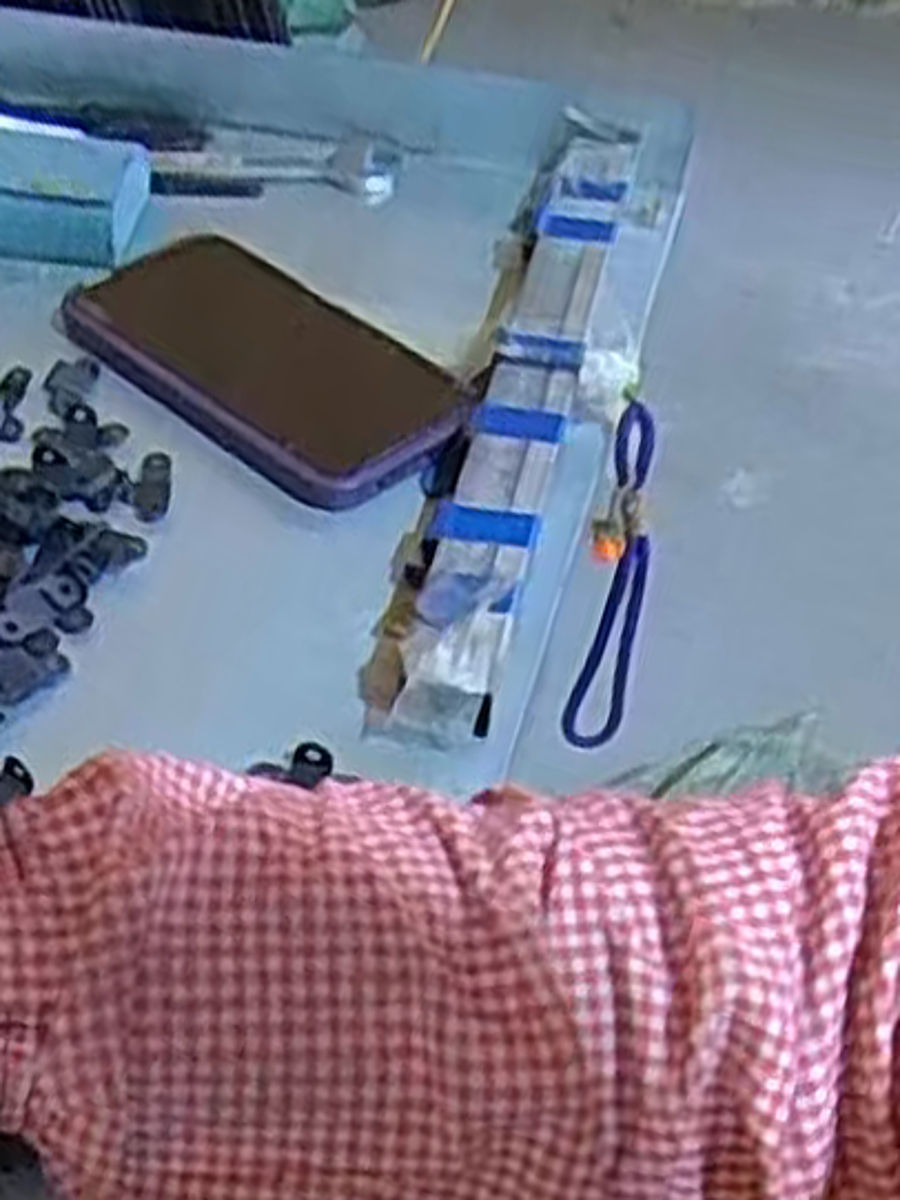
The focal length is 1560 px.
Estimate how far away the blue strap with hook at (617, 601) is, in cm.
61.0
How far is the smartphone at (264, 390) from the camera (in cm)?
58.0
